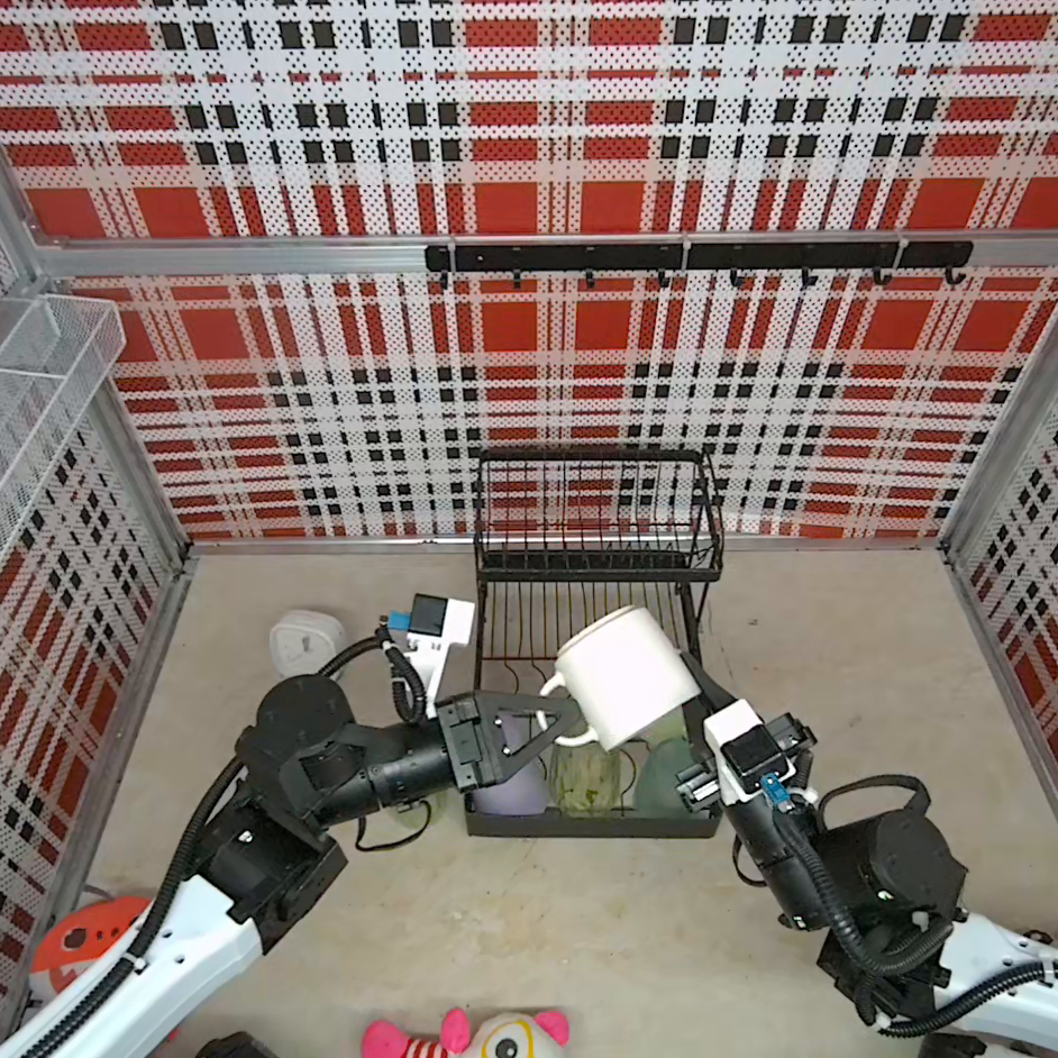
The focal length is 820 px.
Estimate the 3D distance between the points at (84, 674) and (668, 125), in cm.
92.8
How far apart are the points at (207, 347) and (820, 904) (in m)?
0.934
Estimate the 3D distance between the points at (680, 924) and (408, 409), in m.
0.730
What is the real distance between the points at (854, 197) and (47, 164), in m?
0.853
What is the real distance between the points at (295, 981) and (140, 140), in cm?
87.2
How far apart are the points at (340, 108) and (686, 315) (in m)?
0.443
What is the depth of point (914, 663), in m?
1.108
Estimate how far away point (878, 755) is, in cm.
101.0
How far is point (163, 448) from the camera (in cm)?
114.4
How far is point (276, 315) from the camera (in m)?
0.990
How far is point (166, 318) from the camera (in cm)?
98.8
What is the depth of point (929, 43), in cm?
77.3
